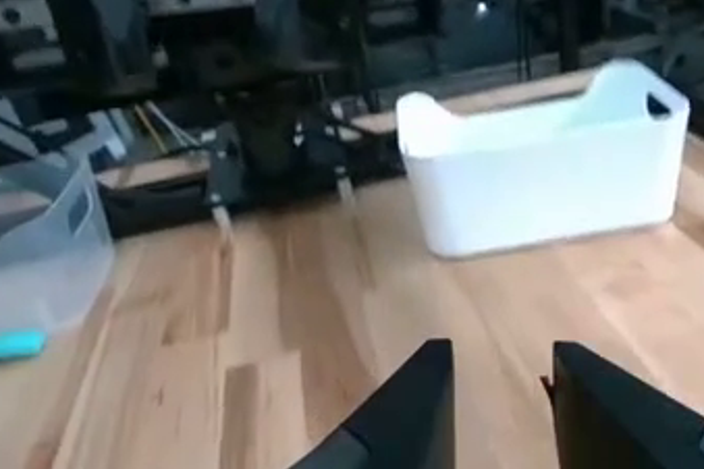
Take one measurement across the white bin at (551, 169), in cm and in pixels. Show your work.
Actual span ≈ 18.3 cm
Edge pixels: (409, 179), (684, 135)
Apparent span = √((684 - 409)² + (179 - 135)²) = 278 px
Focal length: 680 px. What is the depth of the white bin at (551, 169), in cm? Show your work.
Distance = focal length · actual span / apparent span = 680 · 18.3 / 278 = 44.8 cm
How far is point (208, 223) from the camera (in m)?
0.580
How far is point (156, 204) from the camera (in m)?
0.579
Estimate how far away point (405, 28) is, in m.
0.293
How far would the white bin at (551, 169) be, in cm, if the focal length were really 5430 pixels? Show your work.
Distance = focal length · actual span / apparent span = 5430 · 18.3 / 278 = 357.4 cm
